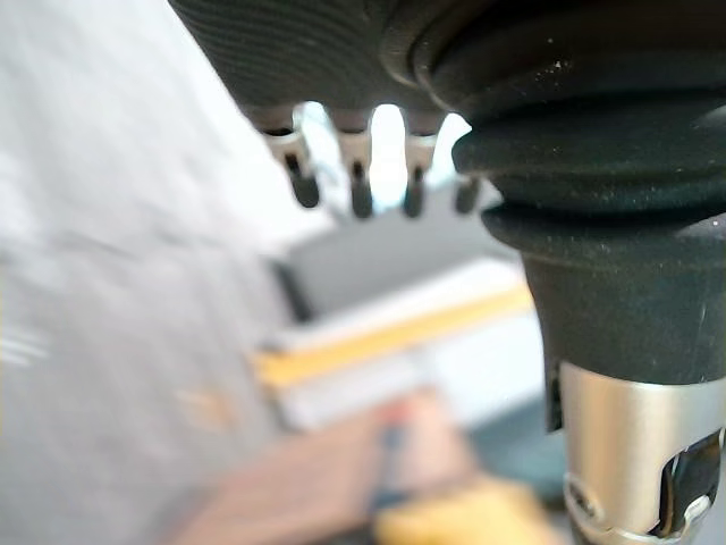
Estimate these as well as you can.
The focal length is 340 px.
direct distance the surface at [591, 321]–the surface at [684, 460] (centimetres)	3.6
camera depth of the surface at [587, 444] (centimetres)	7.6
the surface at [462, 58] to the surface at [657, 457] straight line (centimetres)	8.3
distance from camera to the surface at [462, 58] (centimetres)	5.5
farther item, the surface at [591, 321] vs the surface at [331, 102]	surface at [331, 102]
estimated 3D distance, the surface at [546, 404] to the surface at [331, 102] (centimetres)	9.4
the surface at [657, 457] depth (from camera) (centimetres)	6.9
